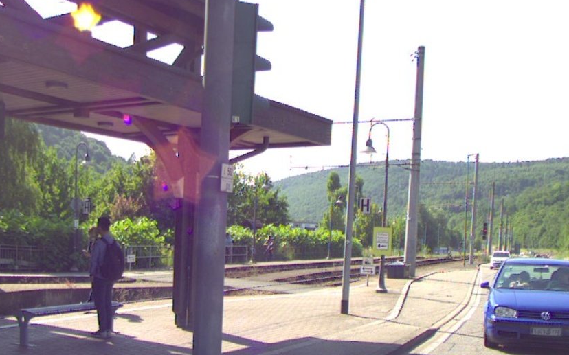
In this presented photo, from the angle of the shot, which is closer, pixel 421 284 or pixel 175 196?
pixel 421 284

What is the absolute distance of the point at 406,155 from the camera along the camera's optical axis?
3330 cm

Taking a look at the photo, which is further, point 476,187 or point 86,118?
point 476,187

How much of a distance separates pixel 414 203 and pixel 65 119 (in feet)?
82.9

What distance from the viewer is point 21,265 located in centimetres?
2565

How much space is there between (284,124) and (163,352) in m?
4.01

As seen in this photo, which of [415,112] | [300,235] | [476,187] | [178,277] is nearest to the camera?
[178,277]

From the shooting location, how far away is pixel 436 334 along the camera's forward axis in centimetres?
1229

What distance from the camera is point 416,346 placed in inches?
415

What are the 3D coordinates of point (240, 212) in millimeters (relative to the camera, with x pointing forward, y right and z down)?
(71263, -4715, 3500)

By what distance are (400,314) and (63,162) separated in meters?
44.0

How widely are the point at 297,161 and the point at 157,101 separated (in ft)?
92.3

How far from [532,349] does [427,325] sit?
7.39 ft

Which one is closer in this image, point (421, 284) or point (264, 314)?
point (264, 314)

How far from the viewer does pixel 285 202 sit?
77131 millimetres

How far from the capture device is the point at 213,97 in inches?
249

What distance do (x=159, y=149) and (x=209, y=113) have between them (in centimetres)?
460

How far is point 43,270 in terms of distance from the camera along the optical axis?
26.1m

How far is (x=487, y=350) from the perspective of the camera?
10.5 metres

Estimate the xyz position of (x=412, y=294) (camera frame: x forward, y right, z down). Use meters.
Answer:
(21.00, 3.82, 3.45)

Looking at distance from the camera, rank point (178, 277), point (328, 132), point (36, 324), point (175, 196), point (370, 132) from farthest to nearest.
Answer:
point (175, 196), point (178, 277), point (370, 132), point (328, 132), point (36, 324)

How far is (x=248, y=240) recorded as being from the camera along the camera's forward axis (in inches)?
1769

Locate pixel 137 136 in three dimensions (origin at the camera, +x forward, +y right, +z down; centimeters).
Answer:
(1206, -262, -69)
